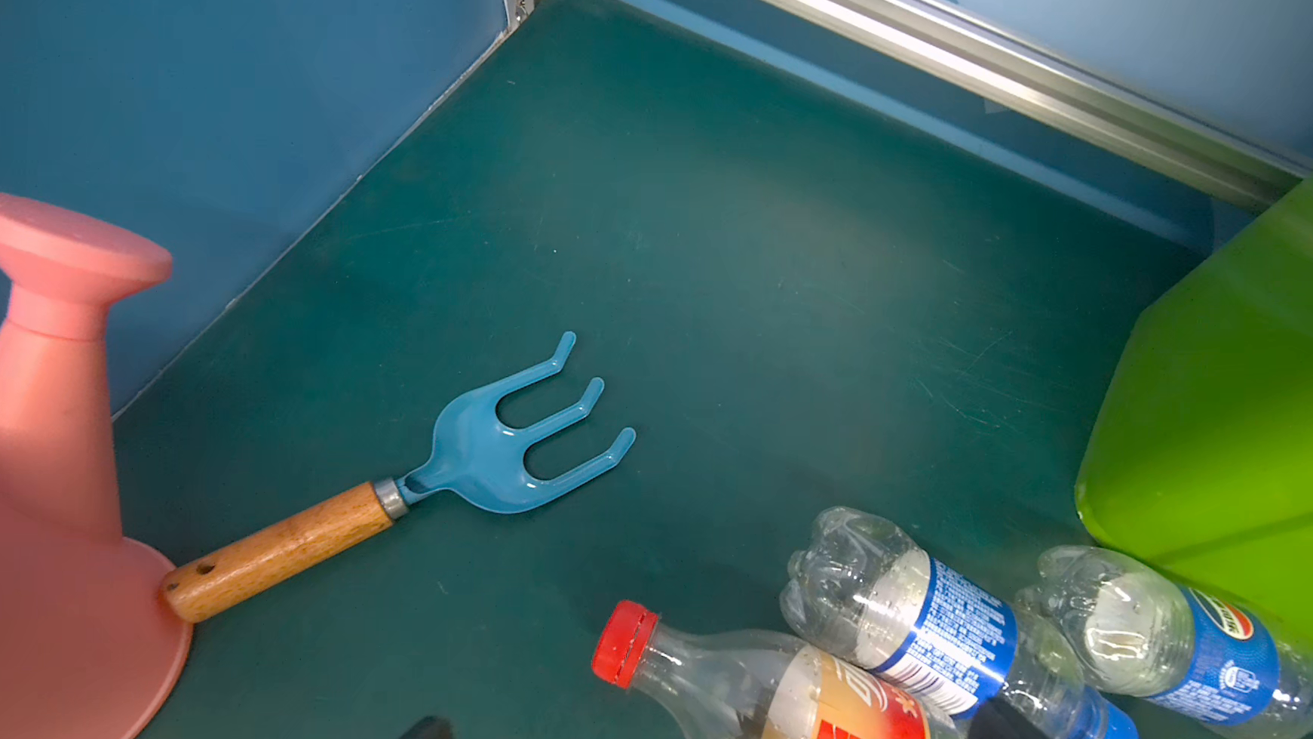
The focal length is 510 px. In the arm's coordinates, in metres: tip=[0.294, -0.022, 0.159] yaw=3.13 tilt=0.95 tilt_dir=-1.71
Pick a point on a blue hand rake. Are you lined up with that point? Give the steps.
Blue hand rake: pixel (492, 460)
Where the gripper would land, going straight down: (637, 719)
Offset right in the picture ≈ -0.078 m
Offset up in the picture ≈ 0.106 m
Picture right, in the arm's axes = (cos(yaw), sin(yaw)) = (cos(3.13), sin(3.13)) = (-1.000, 0.012)
Picture up, in the arm's axes = (-sin(yaw), cos(yaw)) = (-0.012, -1.000)
Move = offset right * picture right + offset up * picture up = -0.078 * (-1.000, 0.012) + 0.106 * (-0.012, -1.000) = (0.077, -0.107) m
Goal = tip + move = (0.294, -0.022) + (0.077, -0.107) = (0.371, -0.129) m
Length of the move = sqrt(0.077^2 + (-0.107)^2) = 0.132 m
Lined up (within 0.02 m)? 0.132 >= 0.02, so no
